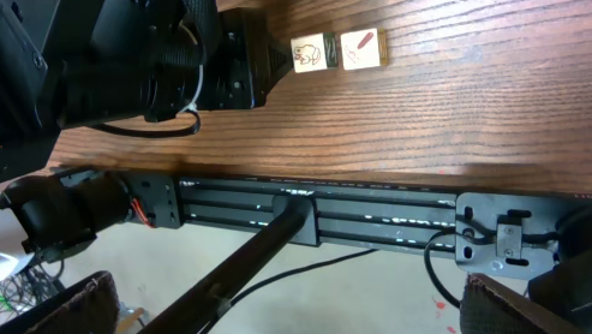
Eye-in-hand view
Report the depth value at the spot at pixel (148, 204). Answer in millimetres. 476 mm.
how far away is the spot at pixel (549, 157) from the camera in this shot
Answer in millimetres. 303 mm.
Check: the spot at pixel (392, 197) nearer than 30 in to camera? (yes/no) Yes.
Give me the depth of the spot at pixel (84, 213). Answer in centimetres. 42.7 cm.
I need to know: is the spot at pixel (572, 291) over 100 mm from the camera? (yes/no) Yes.
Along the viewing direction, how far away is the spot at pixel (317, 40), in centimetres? 32.6 cm.
